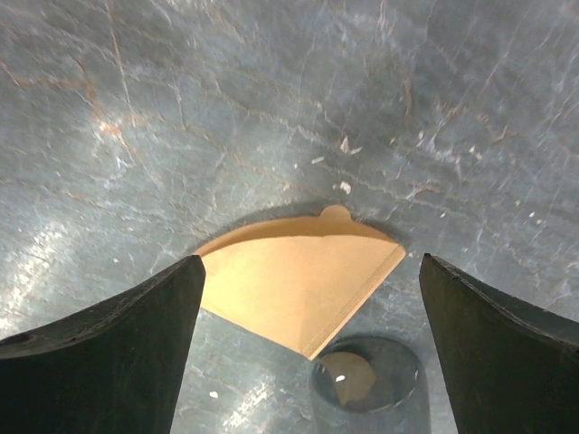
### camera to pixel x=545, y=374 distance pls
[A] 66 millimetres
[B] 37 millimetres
[A] 66 millimetres

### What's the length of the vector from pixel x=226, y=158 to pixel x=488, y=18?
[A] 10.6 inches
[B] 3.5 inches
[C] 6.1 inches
[C] 6.1 inches

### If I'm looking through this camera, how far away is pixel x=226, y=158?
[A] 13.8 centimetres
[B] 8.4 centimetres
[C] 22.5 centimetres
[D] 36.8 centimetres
[C] 22.5 centimetres

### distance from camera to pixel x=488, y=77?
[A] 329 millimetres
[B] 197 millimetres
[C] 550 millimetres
[B] 197 millimetres

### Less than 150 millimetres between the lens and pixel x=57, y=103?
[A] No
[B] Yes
[A] No

